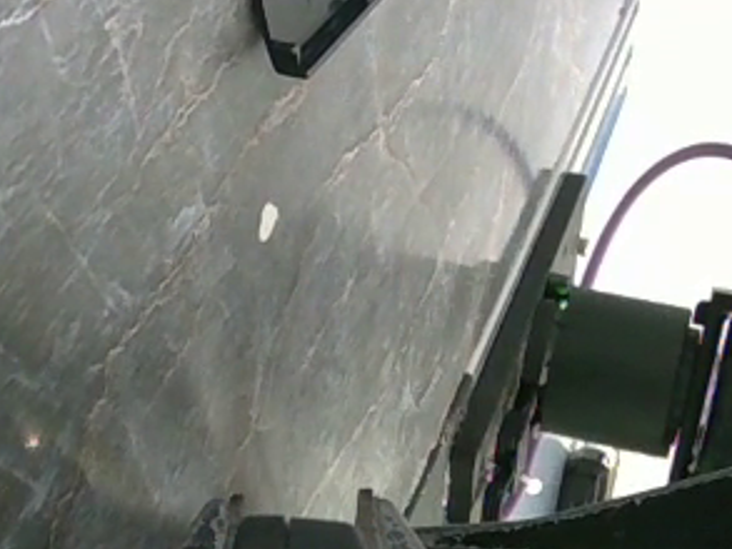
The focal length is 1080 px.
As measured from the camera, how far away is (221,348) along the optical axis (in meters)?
0.163

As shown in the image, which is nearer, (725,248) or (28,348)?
(28,348)

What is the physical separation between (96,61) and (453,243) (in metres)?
0.203

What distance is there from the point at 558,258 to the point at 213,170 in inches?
13.49

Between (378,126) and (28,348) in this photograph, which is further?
(378,126)

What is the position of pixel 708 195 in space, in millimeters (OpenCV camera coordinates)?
(227, -51, 735)

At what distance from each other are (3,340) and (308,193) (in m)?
0.085

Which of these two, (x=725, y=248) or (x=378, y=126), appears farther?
(x=725, y=248)

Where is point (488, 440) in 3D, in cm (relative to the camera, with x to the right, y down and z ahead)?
(4.4, 6.1, 39.0)

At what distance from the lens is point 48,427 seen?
0.119 metres

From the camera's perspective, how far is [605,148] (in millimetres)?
653

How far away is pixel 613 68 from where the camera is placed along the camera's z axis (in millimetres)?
616

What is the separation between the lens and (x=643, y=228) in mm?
764

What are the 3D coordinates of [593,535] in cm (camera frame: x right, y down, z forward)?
(3.8, 4.4, 17.9)

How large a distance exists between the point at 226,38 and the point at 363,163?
7.2 cm

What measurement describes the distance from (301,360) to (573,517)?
57 millimetres

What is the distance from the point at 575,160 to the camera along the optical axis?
544 mm

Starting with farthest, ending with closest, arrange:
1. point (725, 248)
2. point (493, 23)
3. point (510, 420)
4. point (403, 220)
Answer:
point (725, 248) > point (510, 420) > point (493, 23) > point (403, 220)

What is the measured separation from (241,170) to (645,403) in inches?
11.80

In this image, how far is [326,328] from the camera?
21.2 centimetres

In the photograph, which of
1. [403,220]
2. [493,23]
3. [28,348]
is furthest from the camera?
[493,23]

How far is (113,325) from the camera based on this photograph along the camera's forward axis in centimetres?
13.0

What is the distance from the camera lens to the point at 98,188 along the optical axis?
12.1 centimetres
